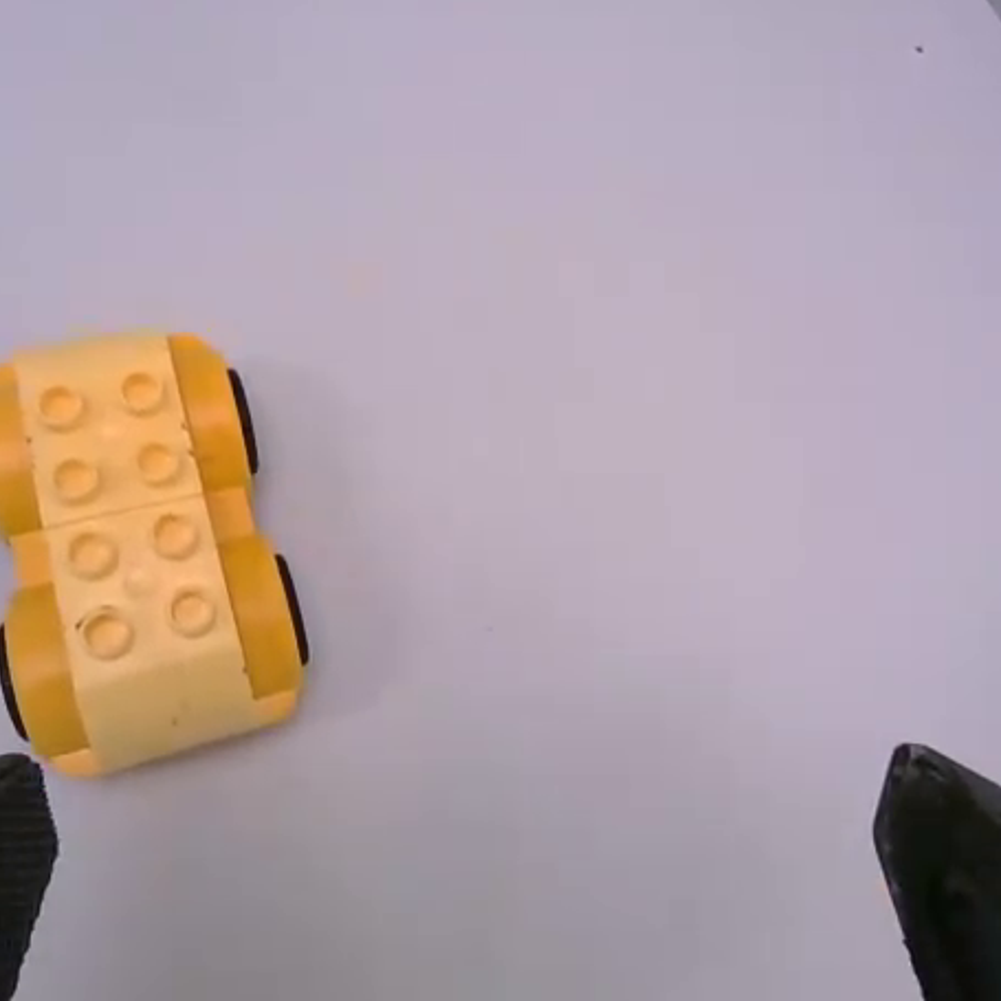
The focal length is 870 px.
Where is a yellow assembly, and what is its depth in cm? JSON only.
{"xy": [152, 639], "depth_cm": 16.7}
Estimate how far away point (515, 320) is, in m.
0.255
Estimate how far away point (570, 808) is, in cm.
21.4
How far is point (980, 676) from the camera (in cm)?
25.3
